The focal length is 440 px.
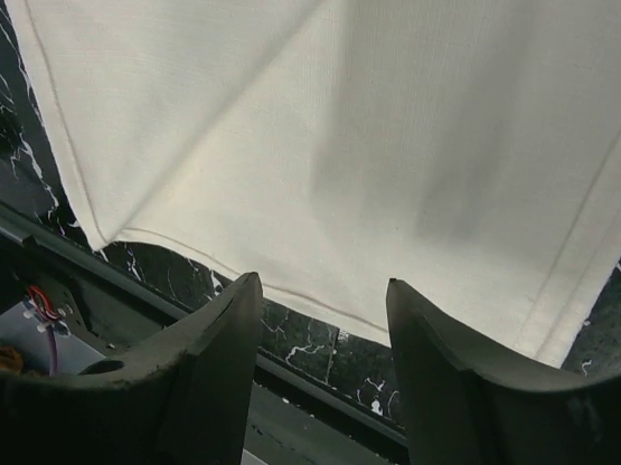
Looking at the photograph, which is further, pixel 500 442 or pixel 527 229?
pixel 527 229

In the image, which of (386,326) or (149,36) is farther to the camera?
(386,326)

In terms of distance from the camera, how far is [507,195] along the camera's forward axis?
141 mm

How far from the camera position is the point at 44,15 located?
8.38 inches

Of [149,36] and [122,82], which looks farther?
[122,82]

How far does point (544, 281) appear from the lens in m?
0.151

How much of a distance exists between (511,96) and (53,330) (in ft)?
1.768

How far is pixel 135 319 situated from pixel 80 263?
0.067 m

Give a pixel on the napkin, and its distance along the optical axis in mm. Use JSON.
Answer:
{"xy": [354, 105], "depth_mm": 153}

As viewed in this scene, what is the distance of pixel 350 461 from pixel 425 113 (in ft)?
0.839

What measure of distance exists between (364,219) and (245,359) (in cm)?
7.7

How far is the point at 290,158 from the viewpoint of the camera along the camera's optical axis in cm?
18.1

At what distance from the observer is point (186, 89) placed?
19.1 cm

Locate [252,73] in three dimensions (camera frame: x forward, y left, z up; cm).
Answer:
(16.8, 2.2, 6.1)

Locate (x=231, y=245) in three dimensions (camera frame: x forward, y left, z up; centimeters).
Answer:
(23.5, 4.2, -0.7)

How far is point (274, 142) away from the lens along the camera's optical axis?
0.181 meters

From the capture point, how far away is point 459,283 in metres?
0.171

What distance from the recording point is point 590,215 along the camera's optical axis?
131 millimetres
